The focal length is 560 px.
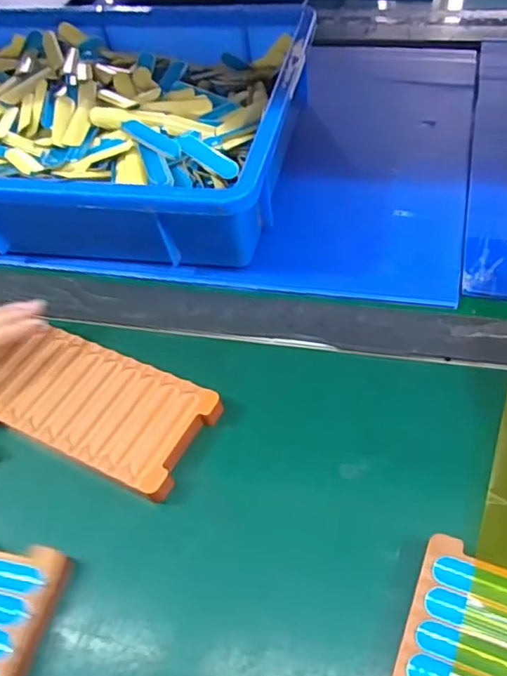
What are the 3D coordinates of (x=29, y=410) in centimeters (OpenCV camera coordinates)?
(-14.2, 4.8, 37.7)

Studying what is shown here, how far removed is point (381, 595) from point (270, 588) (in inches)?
2.32

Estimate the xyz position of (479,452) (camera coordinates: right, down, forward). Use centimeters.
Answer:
(13.1, 6.6, 30.6)

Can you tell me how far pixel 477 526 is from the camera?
0.281 metres

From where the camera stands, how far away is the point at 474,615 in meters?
0.250

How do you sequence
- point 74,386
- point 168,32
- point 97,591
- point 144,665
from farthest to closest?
point 168,32 → point 74,386 → point 97,591 → point 144,665

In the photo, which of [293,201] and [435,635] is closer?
[435,635]

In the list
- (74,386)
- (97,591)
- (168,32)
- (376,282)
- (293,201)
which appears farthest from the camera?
(168,32)

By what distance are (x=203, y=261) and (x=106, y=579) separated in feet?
0.767

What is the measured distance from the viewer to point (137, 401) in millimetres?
365

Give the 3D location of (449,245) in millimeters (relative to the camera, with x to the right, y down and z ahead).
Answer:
(154, -72, 424)

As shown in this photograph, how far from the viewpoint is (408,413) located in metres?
0.336

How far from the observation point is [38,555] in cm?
30.9

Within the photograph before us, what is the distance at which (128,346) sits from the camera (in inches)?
15.39

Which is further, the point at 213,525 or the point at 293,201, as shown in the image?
the point at 293,201

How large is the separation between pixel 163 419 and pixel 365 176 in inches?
11.33

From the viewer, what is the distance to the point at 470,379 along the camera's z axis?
0.335 metres

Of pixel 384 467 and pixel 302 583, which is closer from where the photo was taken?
pixel 302 583

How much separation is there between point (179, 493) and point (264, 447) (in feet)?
0.187

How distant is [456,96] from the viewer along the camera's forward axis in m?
0.551

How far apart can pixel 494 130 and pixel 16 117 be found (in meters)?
0.424

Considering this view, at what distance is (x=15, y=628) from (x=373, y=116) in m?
0.513

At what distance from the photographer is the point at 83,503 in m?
0.342
